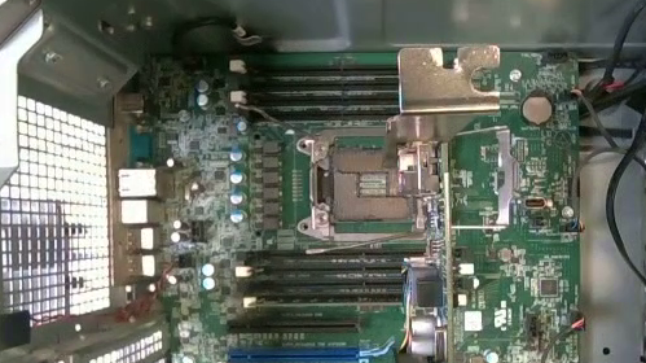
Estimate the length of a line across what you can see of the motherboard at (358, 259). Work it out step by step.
Real size ~ 27.8 cm
Opposite edges: (165, 267), (577, 251)
Apparent size = sqrt((577 - 165)**2 + (267 - 251)**2) = 412 px
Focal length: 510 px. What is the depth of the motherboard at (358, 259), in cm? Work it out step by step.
Depth = focal length * real size / apparent size = 510 * 27.8 / 412 = 34.4 cm
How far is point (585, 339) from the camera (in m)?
0.36
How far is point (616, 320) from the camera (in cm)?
36.4
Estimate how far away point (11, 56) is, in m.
0.21
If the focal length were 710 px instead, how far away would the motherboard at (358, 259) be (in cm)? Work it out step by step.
Depth = focal length * real size / apparent size = 710 * 27.8 / 412 = 47.9 cm
